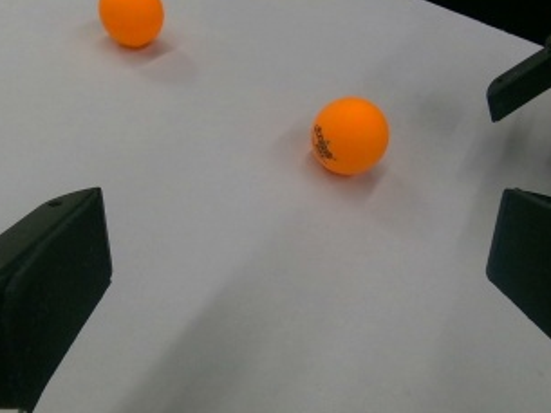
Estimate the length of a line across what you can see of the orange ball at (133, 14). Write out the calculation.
True size ~ 3.8 cm
Edges: (100, 14), (163, 14)
Size in pixels = 163 - 100 = 63 px
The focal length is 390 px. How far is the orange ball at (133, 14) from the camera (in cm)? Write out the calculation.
Depth = focal length * true size / size in pixels = 390 * 3.8 / 63 = 23.5 cm
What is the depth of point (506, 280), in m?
0.089
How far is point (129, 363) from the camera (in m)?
0.138
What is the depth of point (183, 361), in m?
0.141
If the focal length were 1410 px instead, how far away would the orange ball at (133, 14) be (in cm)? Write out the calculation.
Depth = focal length * true size / size in pixels = 1410 * 3.8 / 63 = 85.0 cm
